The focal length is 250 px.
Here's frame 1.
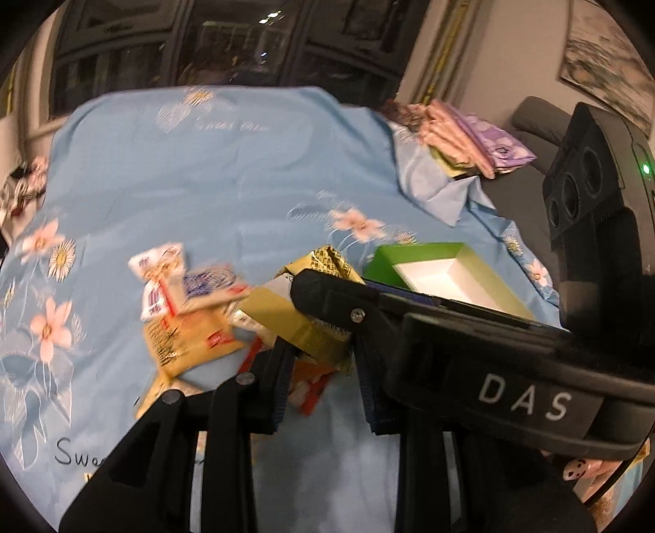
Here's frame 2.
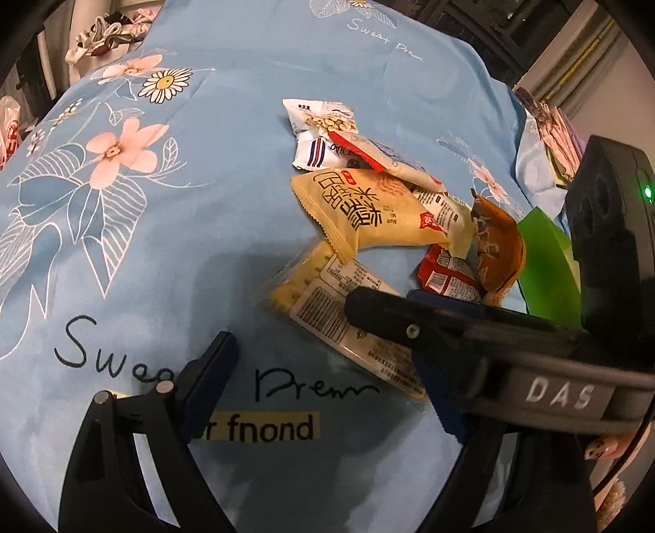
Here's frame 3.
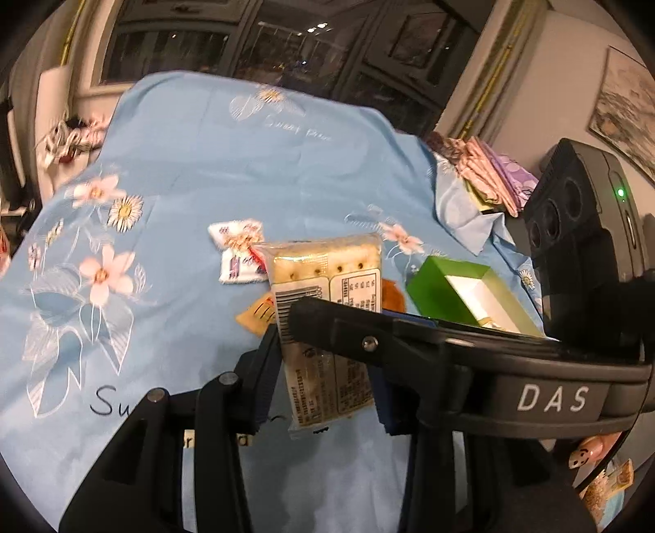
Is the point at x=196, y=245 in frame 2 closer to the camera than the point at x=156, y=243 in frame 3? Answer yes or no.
Yes
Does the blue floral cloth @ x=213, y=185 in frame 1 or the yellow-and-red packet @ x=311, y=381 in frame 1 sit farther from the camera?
The blue floral cloth
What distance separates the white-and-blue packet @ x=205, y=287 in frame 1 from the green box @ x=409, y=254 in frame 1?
26.2 cm
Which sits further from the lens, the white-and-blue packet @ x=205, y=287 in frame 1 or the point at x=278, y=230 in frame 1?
The point at x=278, y=230 in frame 1
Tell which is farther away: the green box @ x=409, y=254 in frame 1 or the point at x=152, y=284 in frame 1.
The green box @ x=409, y=254 in frame 1
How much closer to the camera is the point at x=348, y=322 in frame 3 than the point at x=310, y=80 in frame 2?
20.9 cm
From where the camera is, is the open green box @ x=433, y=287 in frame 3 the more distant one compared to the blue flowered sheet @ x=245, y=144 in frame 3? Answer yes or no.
No
